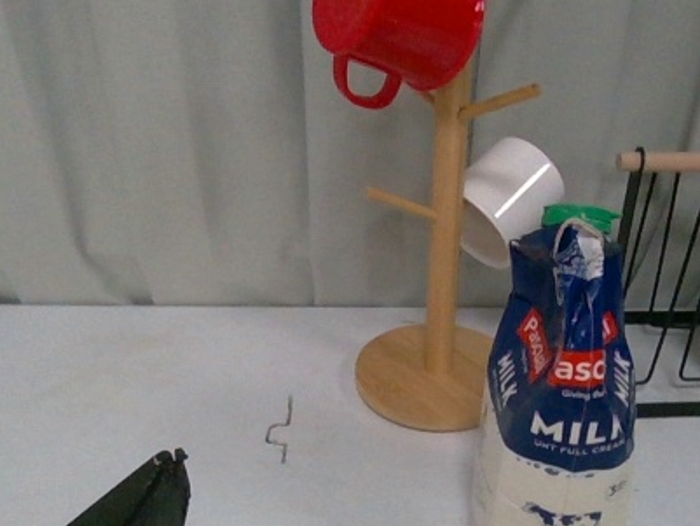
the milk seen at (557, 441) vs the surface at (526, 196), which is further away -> The surface at (526, 196).
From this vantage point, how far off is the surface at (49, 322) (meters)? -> 0.616 m.
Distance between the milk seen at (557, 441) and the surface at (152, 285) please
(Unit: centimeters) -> 42.7 cm.
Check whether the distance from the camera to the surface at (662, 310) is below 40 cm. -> No.
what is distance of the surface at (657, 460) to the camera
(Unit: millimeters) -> 447 mm.
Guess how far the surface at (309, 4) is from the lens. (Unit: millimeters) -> 476 mm.
